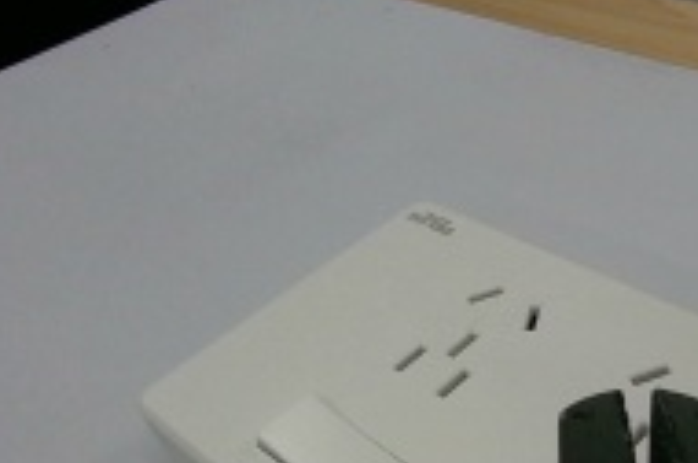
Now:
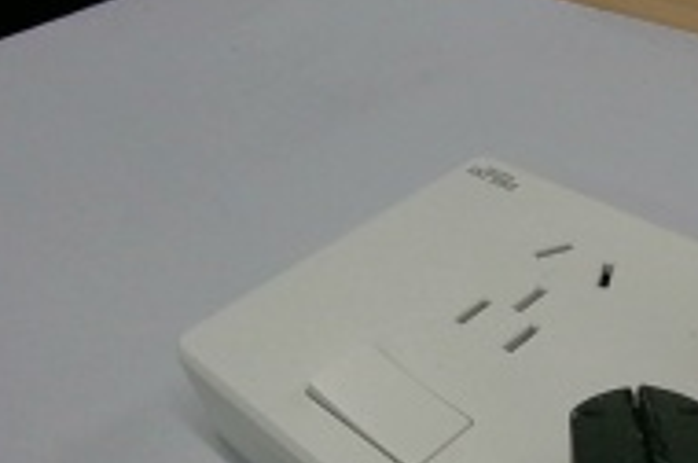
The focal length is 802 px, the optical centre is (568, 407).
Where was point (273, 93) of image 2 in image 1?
[231, 133]
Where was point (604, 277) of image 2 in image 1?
[531, 320]
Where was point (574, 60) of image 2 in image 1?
[519, 87]
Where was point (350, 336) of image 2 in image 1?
[298, 387]
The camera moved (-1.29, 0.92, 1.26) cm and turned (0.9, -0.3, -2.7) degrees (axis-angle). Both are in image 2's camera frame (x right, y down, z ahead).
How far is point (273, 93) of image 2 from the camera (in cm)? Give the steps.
Same point in image 1: (231, 133)
Lens distortion: small
Without the rotation = (231, 133) rotated by (-0.9, 0.3, 2.7) degrees = (251, 132)
Disparity in y = 132 - 93 = 39 px
Pixels from centre = 132 - 407 = -275 px
Depth = (focal length · move down - pixels from centre · move ahead) / disparity = (802 · 0.92 - (-275) · 1.26) / 39 = (737.84 - (-346.5)) / 39 = 1084.34 / 39 = 27.8 cm
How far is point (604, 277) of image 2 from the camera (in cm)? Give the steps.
Same point in image 1: (531, 320)
Lens distortion: small
Without the rotation = (531, 320) rotated by (-0.9, 0.3, 2.7) degrees = (539, 331)
Disparity in x = 539 - 604 = -65 px
Pixels from centre = 539 - 568 = -29 px
Depth = (focal length · move right - pixels from centre · move ahead) / disparity = (802 · (-1.29) - (-29) · 1.26) / (-65) = (-1034.58 - (-36.54)) / (-65) = -998.04 / (-65) = 15.4 cm
